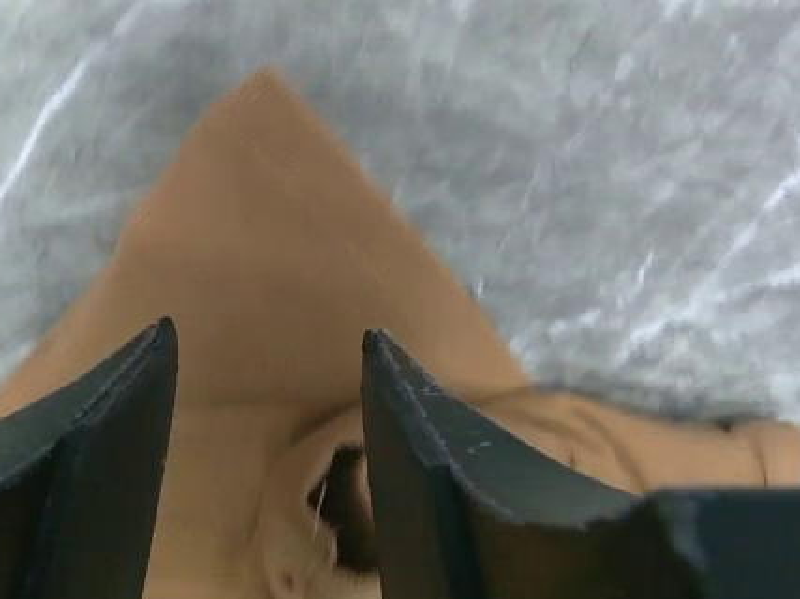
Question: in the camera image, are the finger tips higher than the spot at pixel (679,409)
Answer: Yes.

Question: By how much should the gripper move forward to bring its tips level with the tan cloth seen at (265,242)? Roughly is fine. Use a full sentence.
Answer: Measured along the approach axis, the fingertips are short of the tan cloth by 4 centimetres.

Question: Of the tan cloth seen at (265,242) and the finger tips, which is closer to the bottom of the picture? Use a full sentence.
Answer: The finger tips are closer to the bottom edge than the tan cloth seen at (265,242).

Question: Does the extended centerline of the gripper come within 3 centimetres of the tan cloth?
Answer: yes

